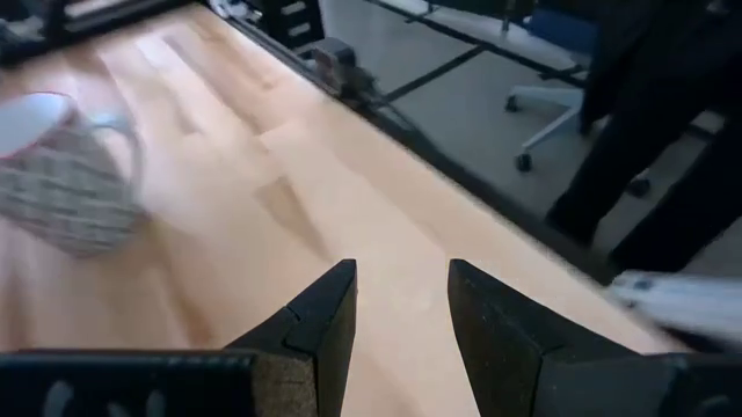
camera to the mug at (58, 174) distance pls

0.241 m

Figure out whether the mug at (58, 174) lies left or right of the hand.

Left

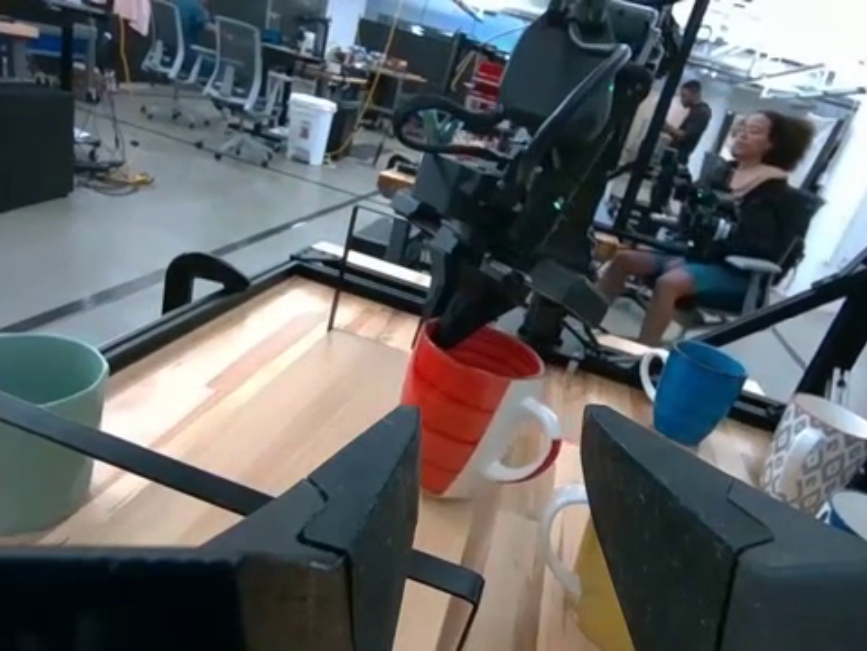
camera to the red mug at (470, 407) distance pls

0.369 m

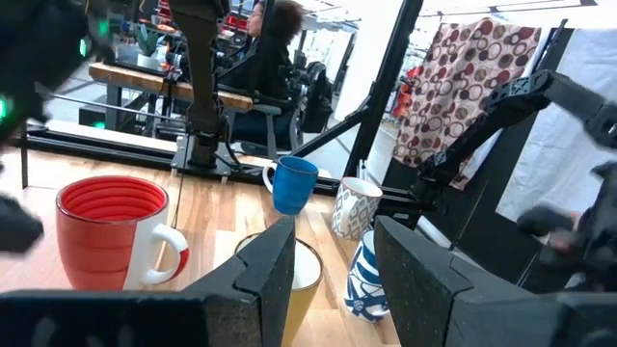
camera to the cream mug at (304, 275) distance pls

0.311 m

